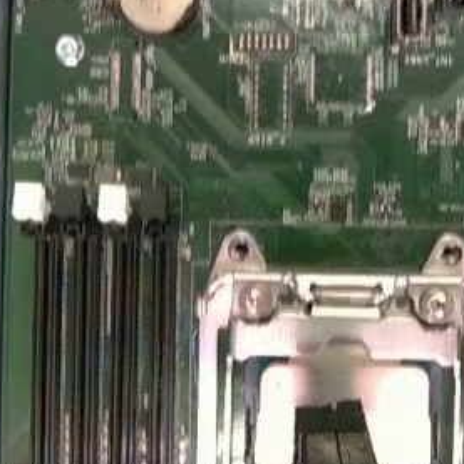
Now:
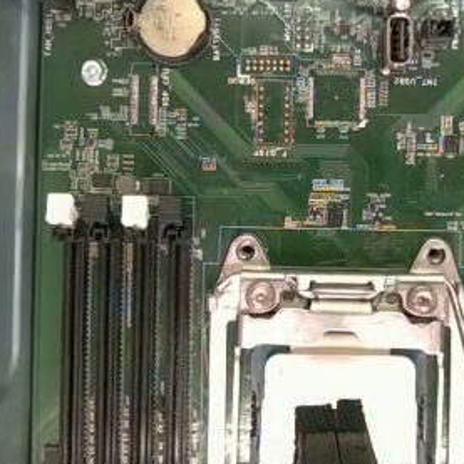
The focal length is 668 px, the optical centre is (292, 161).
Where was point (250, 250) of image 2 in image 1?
[244, 248]
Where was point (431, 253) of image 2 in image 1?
[446, 252]
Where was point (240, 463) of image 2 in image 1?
out of view
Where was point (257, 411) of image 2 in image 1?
[251, 428]
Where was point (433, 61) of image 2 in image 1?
[447, 37]
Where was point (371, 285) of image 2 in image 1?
[379, 288]
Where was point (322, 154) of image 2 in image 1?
[324, 142]
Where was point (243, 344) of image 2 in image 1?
[236, 353]
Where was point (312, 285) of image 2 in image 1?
[313, 287]
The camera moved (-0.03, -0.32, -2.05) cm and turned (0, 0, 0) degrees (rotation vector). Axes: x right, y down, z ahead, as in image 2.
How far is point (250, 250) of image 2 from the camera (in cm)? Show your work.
Same point in image 1: (244, 248)
Lens distortion: small
Corrected for the turn = (244, 248) rotated by (0, 0, 0) degrees = (244, 248)
Disparity in x = 244 - 250 = -6 px, too small to triangulate
Estimated depth ≈ 19.6 cm
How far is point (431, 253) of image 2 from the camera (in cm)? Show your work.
Same point in image 1: (446, 252)
Lens distortion: small
Corrected for the turn = (446, 252) rotated by (0, 0, 0) degrees = (446, 252)
Disparity in x = 446 - 431 = 15 px
Pixels from centre = 446 - 292 = 154 px
Depth = (focal length · move right - pixels from centre · move ahead) / disparity = (668 · (-0.03) - 154 · (-2.05)) / 15 = (-20.04 - (-315.7)) / 15 = 295.66 / 15 = 19.7 cm
